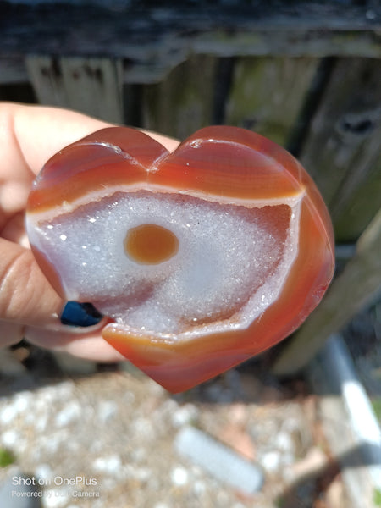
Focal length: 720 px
<question>Which object has the greater depth, the carnelian agate heart at column 184, row 245 or point column 317, row 144?</question>
<answer>point column 317, row 144</answer>
<question>Is point column 380, row 244 more distant from the camera than 36cm? Yes or no?</question>
<answer>no</answer>
<question>How far away from the viewer does point column 208, row 112 sit (centimetres)?</question>
<answer>approximately 22.9cm</answer>
<question>Has point column 162, row 277 got more than 28cm of space between it and the camera? Yes or no?</question>
<answer>no</answer>
<question>Could you work out the distance between point column 317, row 144 and point column 162, row 277 (centimetres)?</question>
<answer>approximately 8.5cm</answer>
<question>Length of the straight line joining point column 380, row 244 and the carnelian agate heart at column 184, row 245 (centimetres)?</question>
<answer>approximately 9.7cm</answer>
